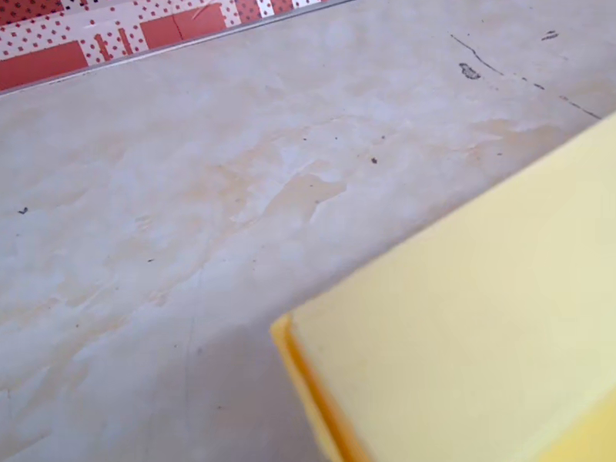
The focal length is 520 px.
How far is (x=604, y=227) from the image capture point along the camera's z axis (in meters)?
0.092

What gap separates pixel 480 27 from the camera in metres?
0.366

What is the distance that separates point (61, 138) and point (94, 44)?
0.143 metres

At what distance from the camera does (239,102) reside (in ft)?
1.106

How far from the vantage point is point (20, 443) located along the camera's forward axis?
0.200 m

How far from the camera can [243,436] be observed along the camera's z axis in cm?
18.5

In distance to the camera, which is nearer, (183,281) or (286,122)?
(183,281)

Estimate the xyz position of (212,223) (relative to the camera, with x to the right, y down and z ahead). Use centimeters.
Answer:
(-4.3, -0.4, 26.2)

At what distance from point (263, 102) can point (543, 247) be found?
0.263 metres

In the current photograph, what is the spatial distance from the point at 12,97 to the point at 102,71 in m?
0.057

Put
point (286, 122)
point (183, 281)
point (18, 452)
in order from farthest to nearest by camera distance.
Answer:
point (286, 122) → point (183, 281) → point (18, 452)

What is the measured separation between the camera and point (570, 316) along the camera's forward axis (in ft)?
0.274

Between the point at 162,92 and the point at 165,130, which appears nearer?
the point at 165,130

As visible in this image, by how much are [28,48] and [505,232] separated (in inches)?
17.23

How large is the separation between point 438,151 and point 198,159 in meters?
0.133

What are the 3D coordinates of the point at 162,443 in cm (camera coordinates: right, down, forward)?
(-4.7, 6.7, 18.9)

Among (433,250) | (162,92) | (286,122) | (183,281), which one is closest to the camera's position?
(433,250)

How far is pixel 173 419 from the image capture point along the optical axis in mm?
195

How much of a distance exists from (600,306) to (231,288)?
6.66 inches

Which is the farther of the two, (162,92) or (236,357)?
(162,92)

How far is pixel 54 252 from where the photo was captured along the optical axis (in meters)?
0.266

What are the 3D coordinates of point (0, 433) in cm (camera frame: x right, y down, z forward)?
(-10.4, 6.5, 20.4)

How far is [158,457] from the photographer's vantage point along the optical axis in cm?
18.6
